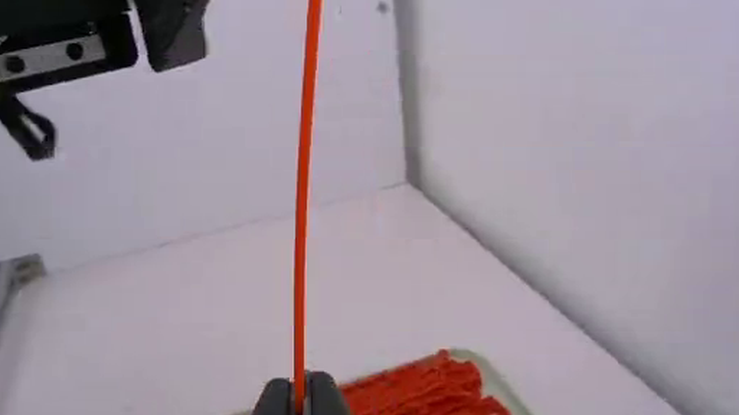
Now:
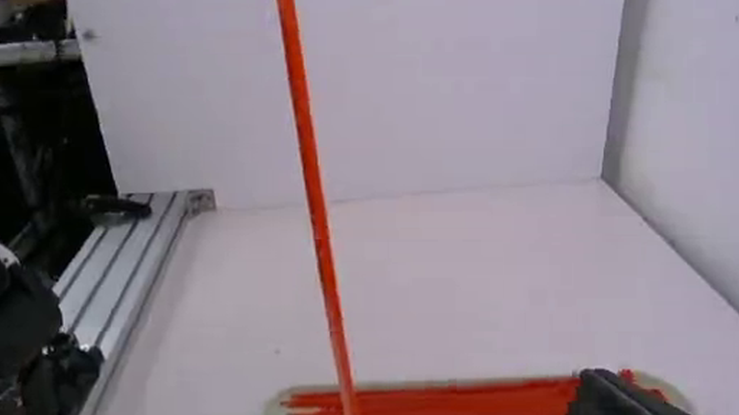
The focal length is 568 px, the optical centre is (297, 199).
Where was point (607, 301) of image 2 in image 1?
[423, 292]
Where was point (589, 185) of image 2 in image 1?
[397, 190]
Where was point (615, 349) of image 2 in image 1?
[437, 333]
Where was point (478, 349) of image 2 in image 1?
[319, 360]
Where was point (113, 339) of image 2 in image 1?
out of view
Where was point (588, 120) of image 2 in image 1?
[387, 133]
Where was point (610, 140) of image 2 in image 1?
[408, 148]
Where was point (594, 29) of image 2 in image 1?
[376, 53]
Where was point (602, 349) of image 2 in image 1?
[427, 336]
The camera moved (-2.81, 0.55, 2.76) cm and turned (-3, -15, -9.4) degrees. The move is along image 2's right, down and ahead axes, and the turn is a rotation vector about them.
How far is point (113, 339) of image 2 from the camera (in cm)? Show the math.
Match in image 1: out of view, so can't triangulate
Depth ~ 61.3 cm
